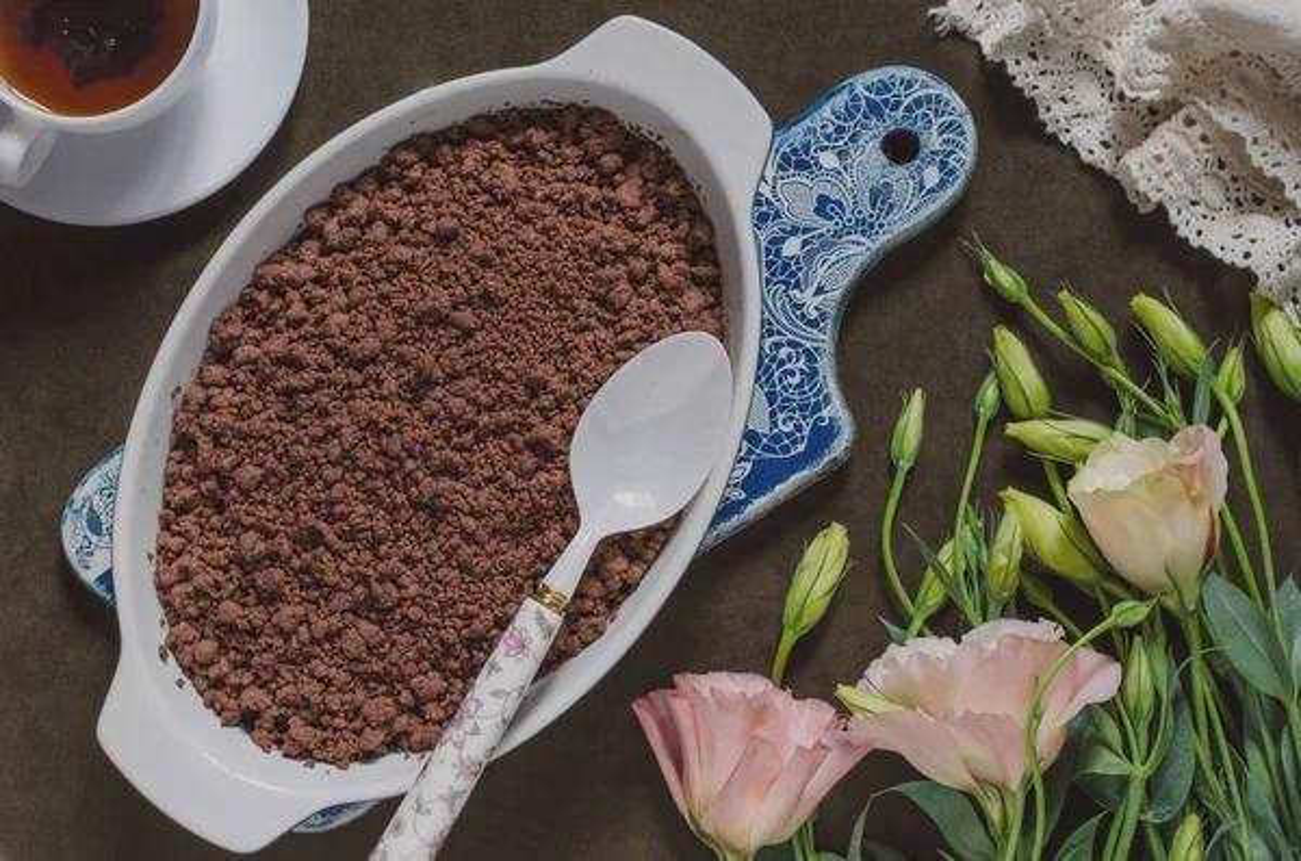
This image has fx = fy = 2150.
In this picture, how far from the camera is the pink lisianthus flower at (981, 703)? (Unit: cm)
Roughly 60.1 cm from the viewpoint.
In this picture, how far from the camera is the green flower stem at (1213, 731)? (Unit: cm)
Roughly 67.4 cm from the viewpoint.
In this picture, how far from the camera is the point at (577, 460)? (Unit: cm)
Roughly 62.9 cm from the viewpoint.
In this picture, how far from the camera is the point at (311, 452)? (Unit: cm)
Roughly 63.5 cm from the viewpoint.
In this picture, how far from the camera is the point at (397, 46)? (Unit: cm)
Roughly 69.7 cm from the viewpoint.
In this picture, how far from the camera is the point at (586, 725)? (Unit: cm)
Roughly 69.9 cm from the viewpoint.
